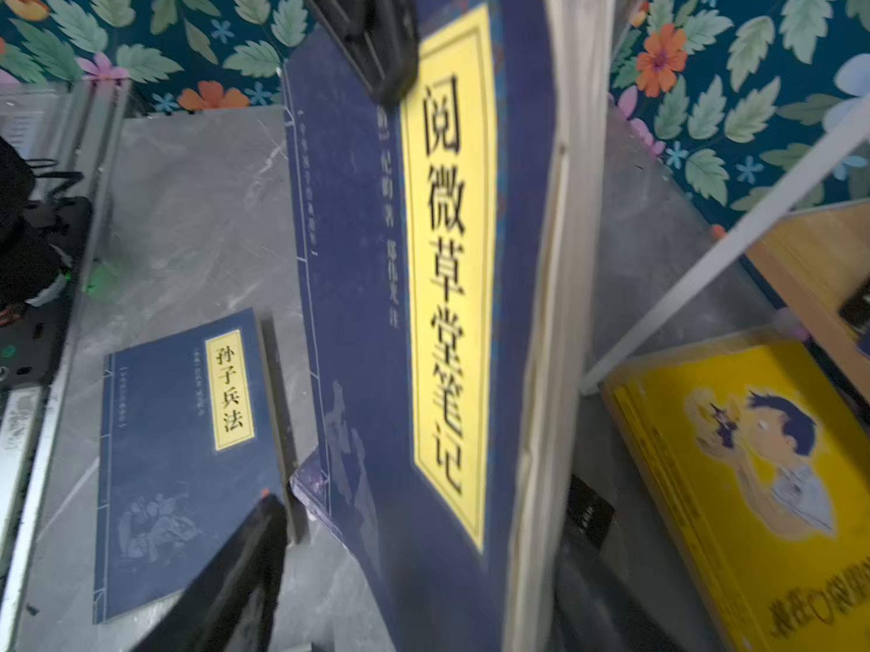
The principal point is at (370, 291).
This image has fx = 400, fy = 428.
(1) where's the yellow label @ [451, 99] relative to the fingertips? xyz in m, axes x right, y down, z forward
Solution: (0.011, -0.083, -0.020)
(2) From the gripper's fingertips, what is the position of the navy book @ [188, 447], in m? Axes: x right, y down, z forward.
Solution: (-0.166, 0.068, 0.219)
